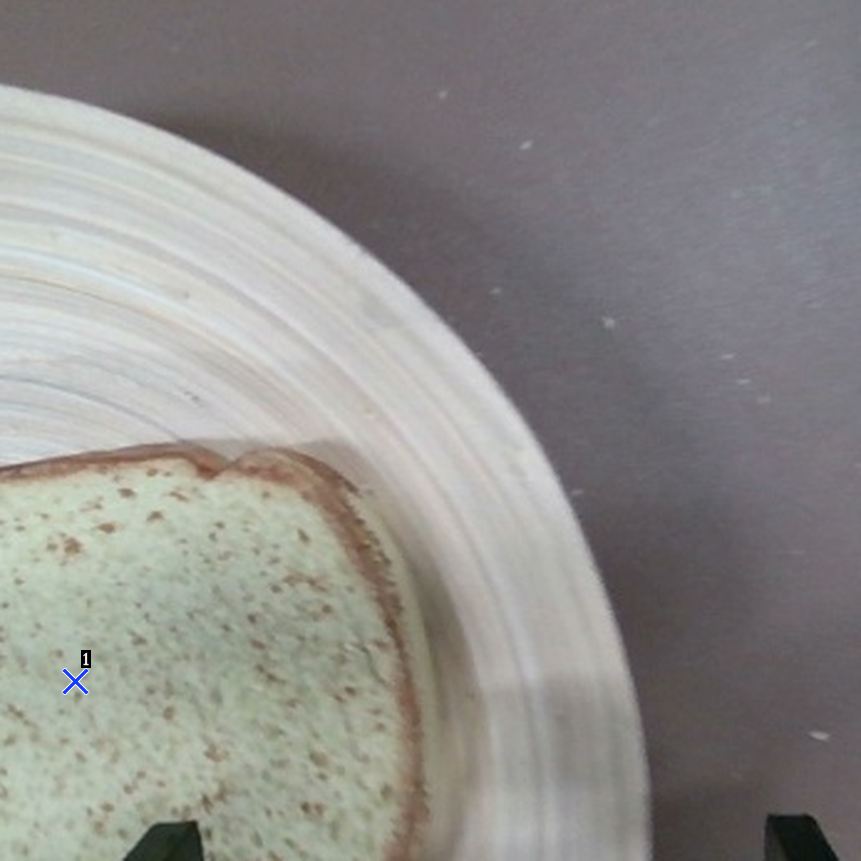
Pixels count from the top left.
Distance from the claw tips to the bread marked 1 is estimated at 9.6 cm.
